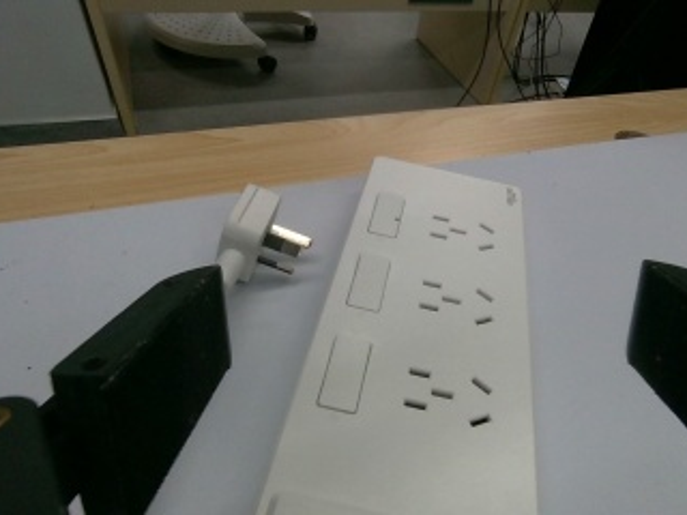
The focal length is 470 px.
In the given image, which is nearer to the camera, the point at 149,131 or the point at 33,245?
the point at 33,245

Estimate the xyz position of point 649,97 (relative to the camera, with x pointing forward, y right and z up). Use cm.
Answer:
(45.0, 31.3, 16.4)

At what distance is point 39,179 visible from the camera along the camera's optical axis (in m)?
0.294

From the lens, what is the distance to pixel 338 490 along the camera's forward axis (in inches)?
5.58

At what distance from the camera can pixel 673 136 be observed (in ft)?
1.187

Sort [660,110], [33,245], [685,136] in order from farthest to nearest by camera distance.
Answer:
[660,110] > [685,136] > [33,245]

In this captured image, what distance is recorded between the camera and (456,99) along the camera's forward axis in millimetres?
1628

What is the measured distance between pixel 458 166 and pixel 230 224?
170 mm

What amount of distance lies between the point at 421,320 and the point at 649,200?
8.56 inches

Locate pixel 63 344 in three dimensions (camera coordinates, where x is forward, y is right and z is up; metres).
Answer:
(0.197, -0.113, -0.035)

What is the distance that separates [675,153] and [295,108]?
1286 mm

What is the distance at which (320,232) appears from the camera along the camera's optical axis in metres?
0.253

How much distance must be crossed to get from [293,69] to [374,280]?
1632 millimetres

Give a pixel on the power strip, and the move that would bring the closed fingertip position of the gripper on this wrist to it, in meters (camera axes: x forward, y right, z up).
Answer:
(430, 355), offset (0.064, 0.015, -0.030)

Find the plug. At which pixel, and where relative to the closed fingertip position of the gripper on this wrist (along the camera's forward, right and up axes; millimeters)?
(258, 228), offset (93, -55, 20)

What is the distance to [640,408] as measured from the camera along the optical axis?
194 mm

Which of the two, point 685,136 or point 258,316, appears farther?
point 685,136

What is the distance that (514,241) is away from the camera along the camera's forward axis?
22.4 cm

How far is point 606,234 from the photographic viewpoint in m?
0.271
